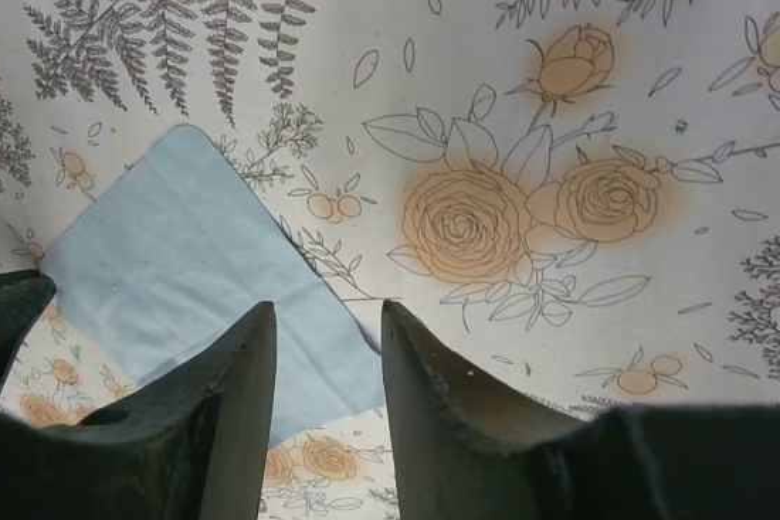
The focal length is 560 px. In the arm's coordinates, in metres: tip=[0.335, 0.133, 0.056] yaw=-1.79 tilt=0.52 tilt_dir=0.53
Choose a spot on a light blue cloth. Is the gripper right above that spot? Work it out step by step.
Light blue cloth: pixel (176, 251)
Where the gripper would land: (378, 238)
Gap right in the image ≈ -0.084 m
Gap up in the image ≈ -0.021 m
Image right, in the arm's axes = (cos(yaw), sin(yaw)) = (cos(-1.79), sin(-1.79)) = (-0.217, -0.976)
Image up, in the arm's axes = (-sin(yaw), cos(yaw)) = (0.976, -0.217)
Move = gap right * image right + gap up * image up = -0.084 * (-0.217, -0.976) + (-0.021) * (0.976, -0.217) = (-0.002, 0.087) m
Goal = tip + move = (0.335, 0.133) + (-0.002, 0.087) = (0.333, 0.220) m
Distance to move = sqrt((-0.002)^2 + 0.087^2) = 0.087 m
Lined up (within 0.02 m)? 0.087 >= 0.02, so no
